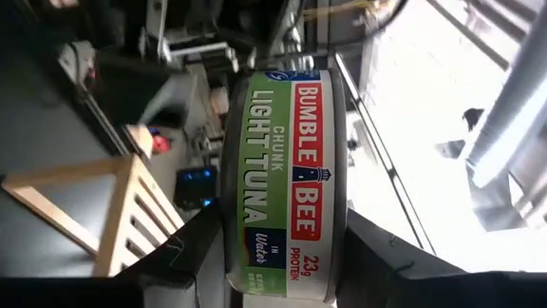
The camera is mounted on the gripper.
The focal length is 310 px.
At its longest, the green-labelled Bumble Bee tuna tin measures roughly 0.070 m.
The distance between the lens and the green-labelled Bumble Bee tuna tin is 0.084 m.
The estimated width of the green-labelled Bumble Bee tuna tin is 0.034 m.
